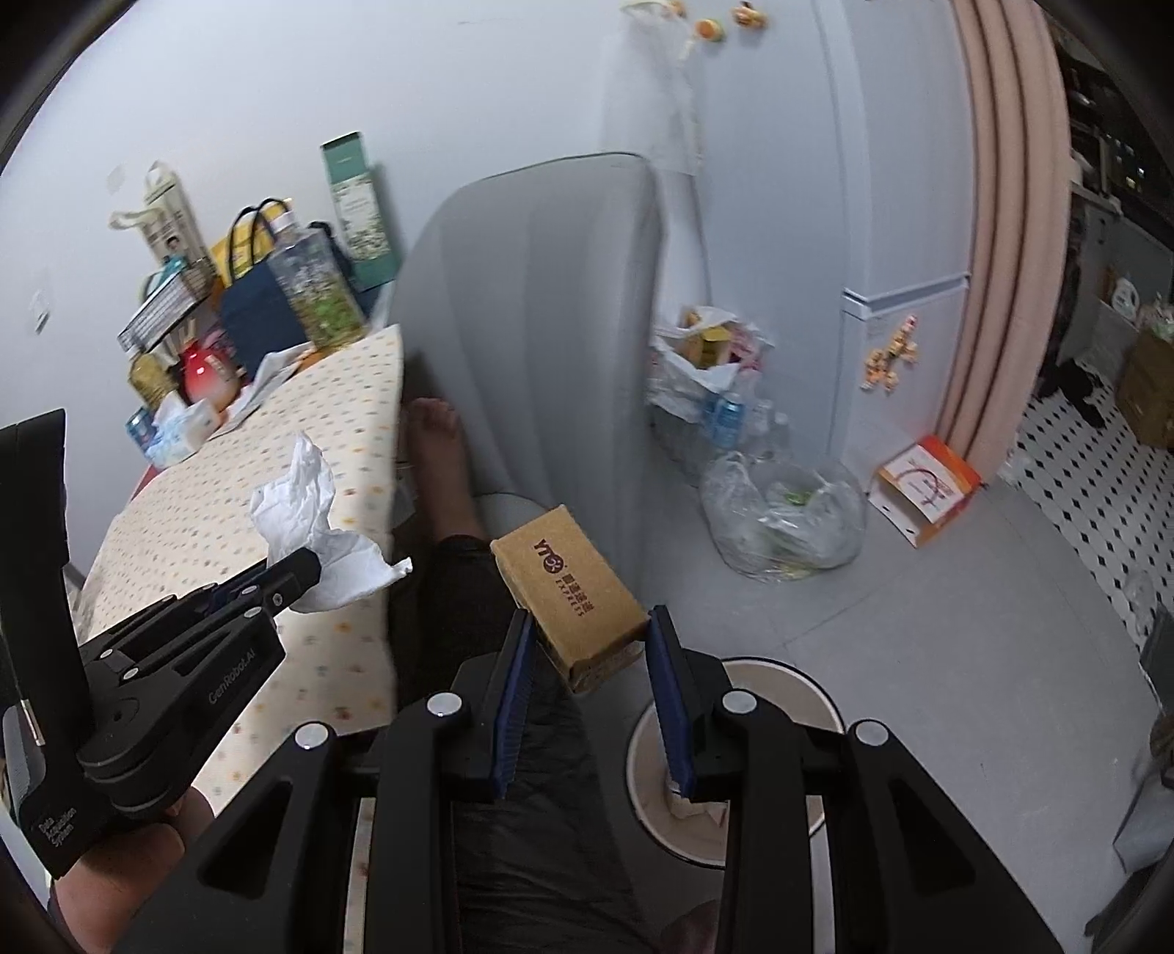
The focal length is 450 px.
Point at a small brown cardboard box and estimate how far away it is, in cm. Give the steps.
Pixel: (569, 591)
Edges: (535, 619), (613, 570)
Size in pixels = √((613 − 535)² + (619 − 570)²) = 92 px
Actual size ≈ 2.5 cm
Distance from the camera = focal length × actual size ÷ size in pixels = 450 × 2.5 ÷ 92 = 12.2 cm
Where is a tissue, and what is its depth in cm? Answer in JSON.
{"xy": [316, 514], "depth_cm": 18.1}
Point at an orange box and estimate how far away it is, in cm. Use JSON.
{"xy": [929, 485], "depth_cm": 88.1}
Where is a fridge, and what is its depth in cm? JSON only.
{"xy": [903, 221], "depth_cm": 52.0}
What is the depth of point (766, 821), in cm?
4.8
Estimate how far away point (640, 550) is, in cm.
43.5
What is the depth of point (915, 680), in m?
0.71
